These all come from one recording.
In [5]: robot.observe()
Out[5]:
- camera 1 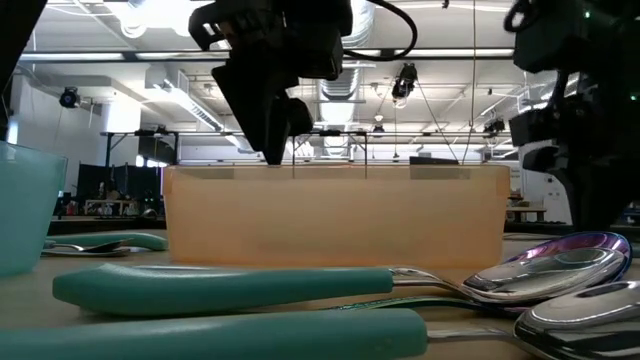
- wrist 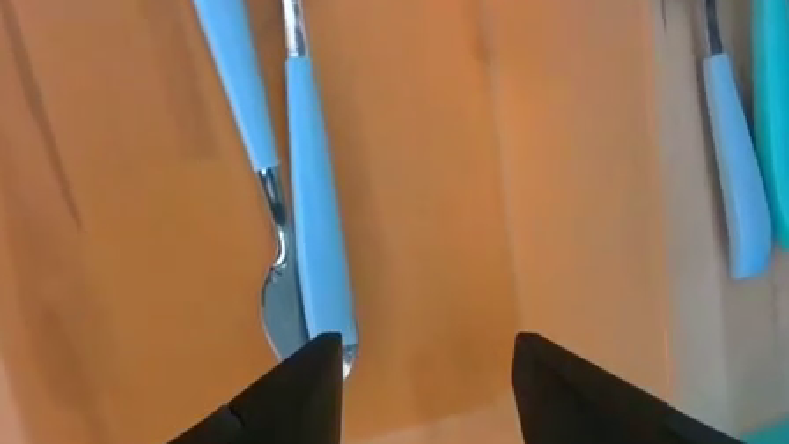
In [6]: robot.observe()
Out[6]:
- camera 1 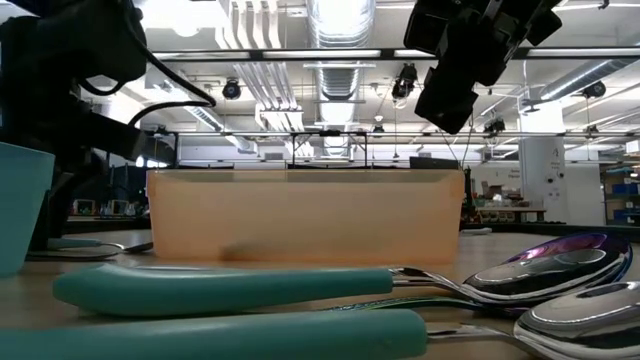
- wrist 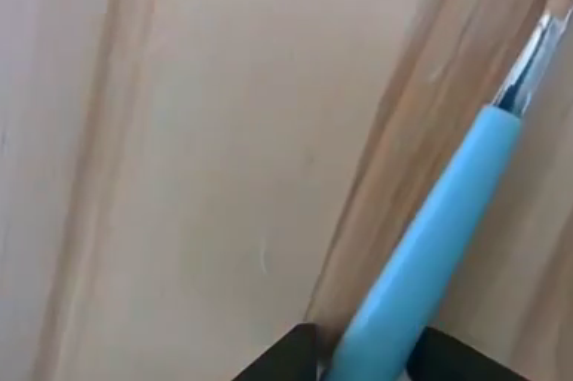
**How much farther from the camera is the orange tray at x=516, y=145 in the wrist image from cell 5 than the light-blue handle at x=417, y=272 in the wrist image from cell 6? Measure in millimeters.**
108mm

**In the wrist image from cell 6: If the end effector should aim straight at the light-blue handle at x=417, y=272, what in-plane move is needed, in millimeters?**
right 8mm, up 22mm

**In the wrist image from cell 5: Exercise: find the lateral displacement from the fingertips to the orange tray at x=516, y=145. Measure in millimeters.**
right 38mm

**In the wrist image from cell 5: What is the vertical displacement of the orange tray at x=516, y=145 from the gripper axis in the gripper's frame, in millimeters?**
up 24mm

